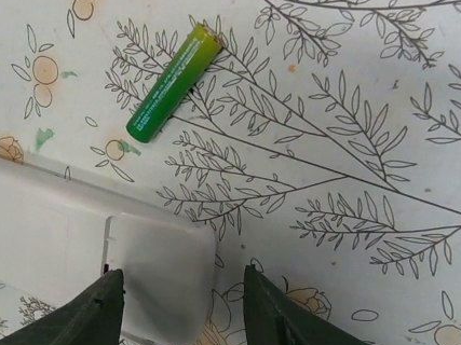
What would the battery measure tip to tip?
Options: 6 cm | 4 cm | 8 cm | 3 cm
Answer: 4 cm
